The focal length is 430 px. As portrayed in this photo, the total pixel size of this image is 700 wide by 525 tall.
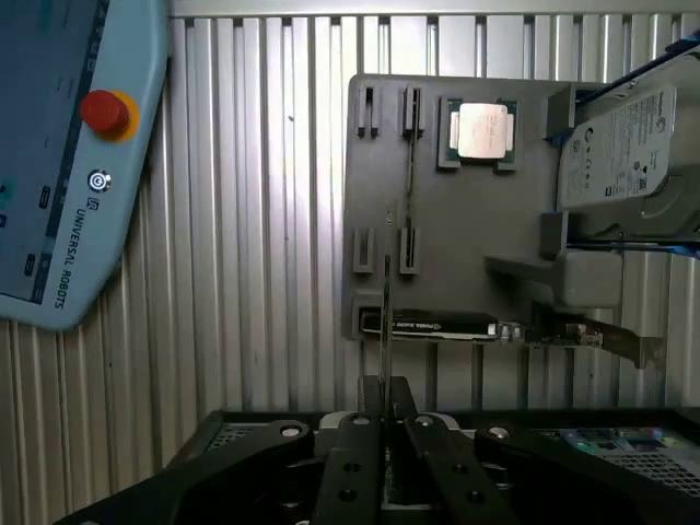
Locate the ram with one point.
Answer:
(385, 339)

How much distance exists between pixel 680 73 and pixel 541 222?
0.473ft

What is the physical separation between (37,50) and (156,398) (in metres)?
0.290

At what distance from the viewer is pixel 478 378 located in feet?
1.218

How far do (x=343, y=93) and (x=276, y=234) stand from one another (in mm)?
130

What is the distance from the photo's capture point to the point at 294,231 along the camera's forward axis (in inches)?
14.29

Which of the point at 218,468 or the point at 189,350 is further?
the point at 189,350

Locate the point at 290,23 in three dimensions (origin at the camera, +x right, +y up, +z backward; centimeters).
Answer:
(-4.9, 20.2, -35.3)

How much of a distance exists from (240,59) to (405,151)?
15.7 cm

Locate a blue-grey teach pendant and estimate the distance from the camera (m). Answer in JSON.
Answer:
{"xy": [66, 219], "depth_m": 0.326}

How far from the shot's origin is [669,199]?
8.97 inches

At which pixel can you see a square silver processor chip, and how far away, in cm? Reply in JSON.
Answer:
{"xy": [483, 129], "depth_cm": 33.4}

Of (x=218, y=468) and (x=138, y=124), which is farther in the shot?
(x=138, y=124)

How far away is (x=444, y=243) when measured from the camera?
0.354 m

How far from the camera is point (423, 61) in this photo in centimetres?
35.2

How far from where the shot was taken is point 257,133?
14.06 inches

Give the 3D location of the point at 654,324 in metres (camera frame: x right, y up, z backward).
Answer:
(0.262, -0.049, -0.366)

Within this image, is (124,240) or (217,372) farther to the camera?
(217,372)

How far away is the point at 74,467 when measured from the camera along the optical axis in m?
0.376

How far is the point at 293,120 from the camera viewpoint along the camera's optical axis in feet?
1.171
